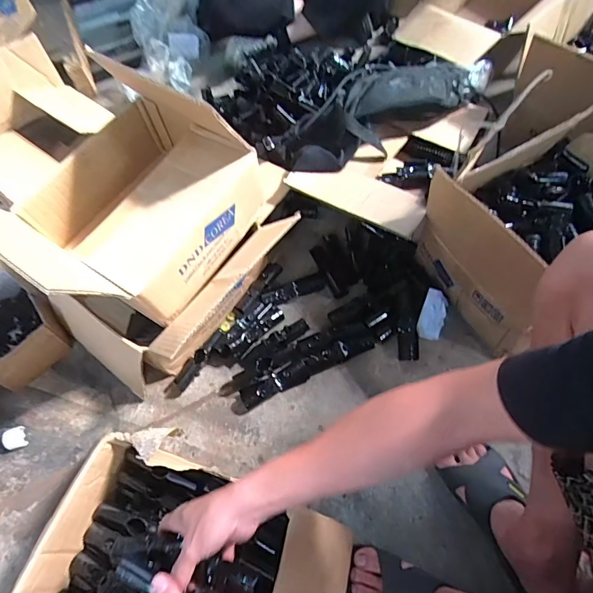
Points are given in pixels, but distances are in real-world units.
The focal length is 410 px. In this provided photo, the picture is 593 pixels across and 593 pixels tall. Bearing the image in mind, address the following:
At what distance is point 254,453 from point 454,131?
0.799m

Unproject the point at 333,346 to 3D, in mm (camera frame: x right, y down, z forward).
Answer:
(70, 93, 759)

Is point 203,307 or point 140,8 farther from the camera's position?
point 140,8

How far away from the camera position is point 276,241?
0.644 metres

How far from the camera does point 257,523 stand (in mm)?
430

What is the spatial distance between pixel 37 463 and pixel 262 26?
1.253 meters

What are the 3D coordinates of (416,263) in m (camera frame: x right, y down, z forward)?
(0.241, -0.066, 0.812)

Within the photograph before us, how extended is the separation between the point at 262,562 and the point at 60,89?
1108 mm

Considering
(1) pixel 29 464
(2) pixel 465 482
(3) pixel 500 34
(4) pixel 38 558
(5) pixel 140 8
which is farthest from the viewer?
(5) pixel 140 8

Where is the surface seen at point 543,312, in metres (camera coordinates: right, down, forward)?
(0.253, 0.017, 0.415)

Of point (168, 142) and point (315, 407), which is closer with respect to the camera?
point (315, 407)

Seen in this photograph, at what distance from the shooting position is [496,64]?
3.657ft

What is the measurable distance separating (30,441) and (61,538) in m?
0.239

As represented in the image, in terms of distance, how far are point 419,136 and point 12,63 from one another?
928 millimetres

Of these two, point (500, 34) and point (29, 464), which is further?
point (500, 34)

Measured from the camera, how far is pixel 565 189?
2.426 feet

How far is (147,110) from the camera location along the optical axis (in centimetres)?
75.7

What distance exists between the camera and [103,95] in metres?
1.201

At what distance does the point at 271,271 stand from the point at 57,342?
43.0 cm

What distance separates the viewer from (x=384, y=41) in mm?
1302

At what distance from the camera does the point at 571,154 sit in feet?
2.594

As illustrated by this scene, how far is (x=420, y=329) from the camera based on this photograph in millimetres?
777

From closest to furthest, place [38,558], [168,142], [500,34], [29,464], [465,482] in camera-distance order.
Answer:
1. [38,558]
2. [465,482]
3. [29,464]
4. [168,142]
5. [500,34]
